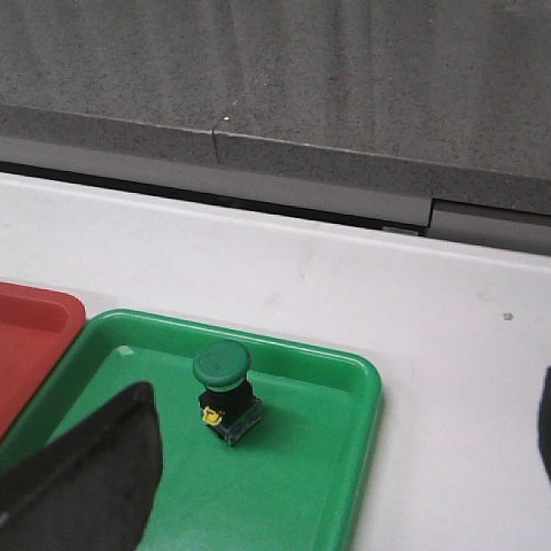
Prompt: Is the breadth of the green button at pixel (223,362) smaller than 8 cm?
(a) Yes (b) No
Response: a

